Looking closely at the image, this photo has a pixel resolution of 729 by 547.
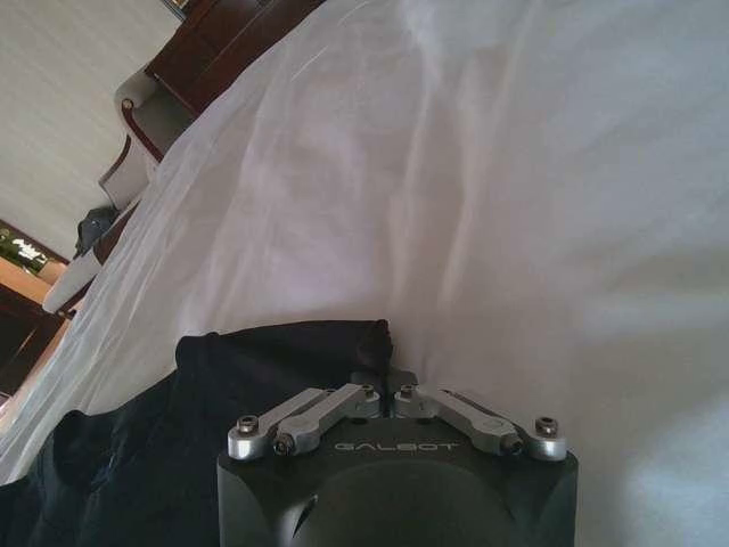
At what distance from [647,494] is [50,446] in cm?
40.6

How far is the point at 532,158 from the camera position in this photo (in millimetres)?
213

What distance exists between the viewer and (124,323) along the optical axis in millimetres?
487

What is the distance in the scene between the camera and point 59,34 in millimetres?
2834

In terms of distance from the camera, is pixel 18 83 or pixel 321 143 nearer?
pixel 321 143

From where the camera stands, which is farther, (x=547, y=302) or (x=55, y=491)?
(x=55, y=491)

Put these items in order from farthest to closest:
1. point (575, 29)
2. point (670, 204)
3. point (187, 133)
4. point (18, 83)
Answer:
point (18, 83), point (187, 133), point (575, 29), point (670, 204)

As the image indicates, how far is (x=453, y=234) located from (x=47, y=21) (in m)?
3.626

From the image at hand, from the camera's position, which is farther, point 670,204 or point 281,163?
point 281,163

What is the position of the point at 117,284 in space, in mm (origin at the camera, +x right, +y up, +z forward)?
(-363, -10, 667)

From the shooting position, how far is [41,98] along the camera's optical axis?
3080 millimetres

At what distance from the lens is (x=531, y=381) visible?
15.7 centimetres

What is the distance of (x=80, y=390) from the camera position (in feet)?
1.470

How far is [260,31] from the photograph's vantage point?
2450 mm

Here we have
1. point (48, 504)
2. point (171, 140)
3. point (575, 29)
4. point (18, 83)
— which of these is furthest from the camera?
point (18, 83)

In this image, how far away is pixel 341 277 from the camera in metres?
0.267

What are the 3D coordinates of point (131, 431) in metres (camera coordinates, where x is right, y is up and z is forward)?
(-0.153, -0.103, 0.297)

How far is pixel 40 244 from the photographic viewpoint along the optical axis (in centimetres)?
384.3

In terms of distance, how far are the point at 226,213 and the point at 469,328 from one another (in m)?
0.375

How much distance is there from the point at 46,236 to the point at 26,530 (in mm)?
4286

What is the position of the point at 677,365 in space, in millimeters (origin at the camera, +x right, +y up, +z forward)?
(91, -25, 127)

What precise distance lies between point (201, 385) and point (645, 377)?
0.764 feet

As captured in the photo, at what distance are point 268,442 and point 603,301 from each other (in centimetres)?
12.0
